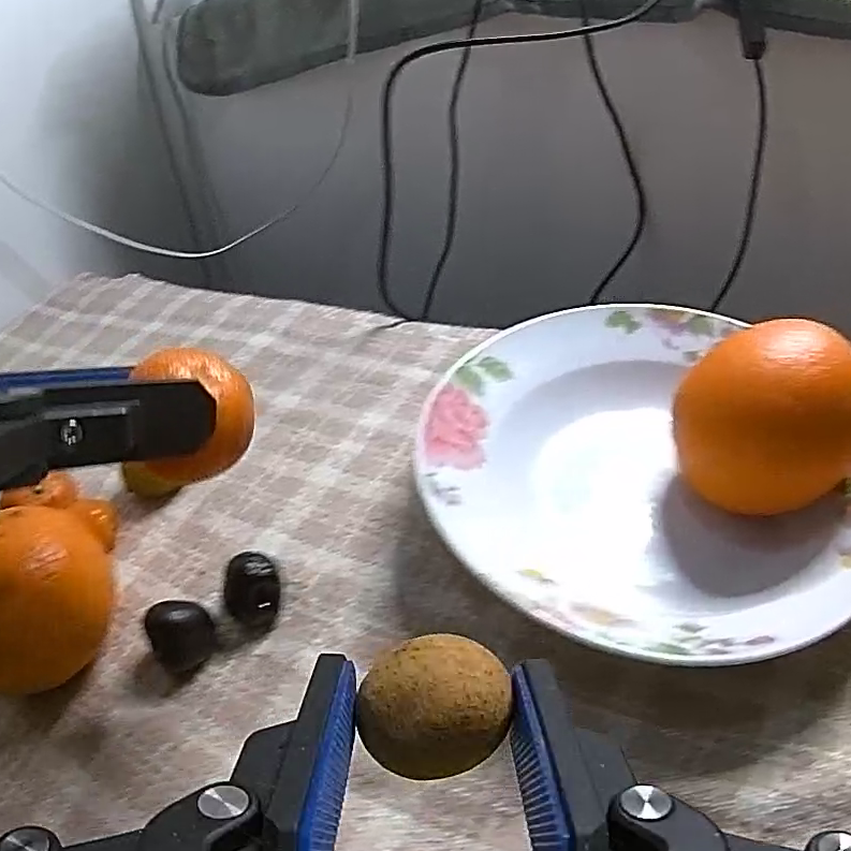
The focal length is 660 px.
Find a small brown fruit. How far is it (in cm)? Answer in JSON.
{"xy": [434, 702], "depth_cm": 10.8}
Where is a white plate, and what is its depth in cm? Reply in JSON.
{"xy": [554, 488], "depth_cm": 24.2}
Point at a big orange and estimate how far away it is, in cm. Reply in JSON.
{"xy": [774, 411], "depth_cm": 18.1}
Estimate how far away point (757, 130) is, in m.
0.303
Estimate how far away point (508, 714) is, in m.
0.111
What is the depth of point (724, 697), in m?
0.183
